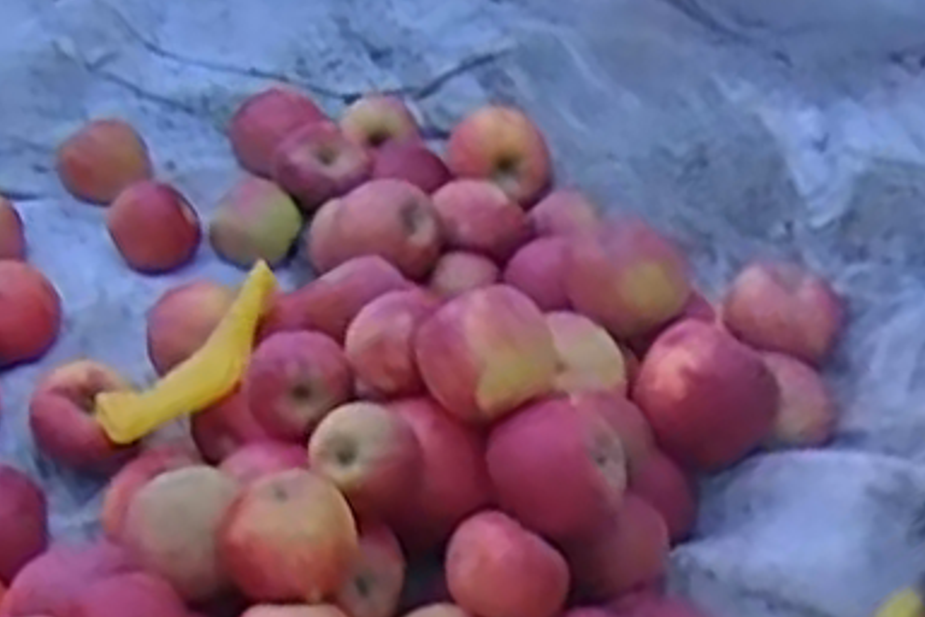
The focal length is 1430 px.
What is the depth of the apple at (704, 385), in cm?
90.0
